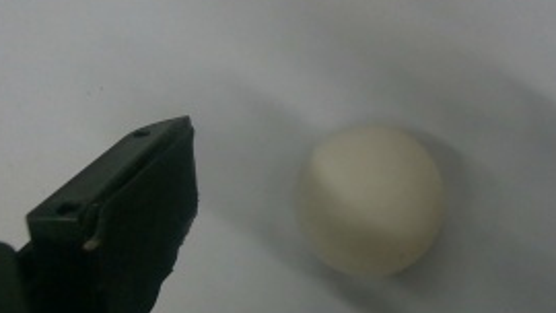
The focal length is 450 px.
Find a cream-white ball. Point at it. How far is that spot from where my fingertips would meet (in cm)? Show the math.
Where the fingertips would meet: pixel (376, 151), depth ≈ 11.2 cm
Cream-white ball: pixel (369, 202), depth ≈ 12.6 cm
Forward = object depth - fingertip depth = 12.6 - 11.2 = 1.4 cm
Right of the fingertips ≈ -0.1 cm
Down from the fingertips ≈ 1.6 cm
Distance = √(forward² + right² + down²) = √(1.4² + (-0.1)² + 1.6²) = 2.1 cm
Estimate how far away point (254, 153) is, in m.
0.143
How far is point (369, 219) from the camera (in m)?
0.123
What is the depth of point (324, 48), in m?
0.151
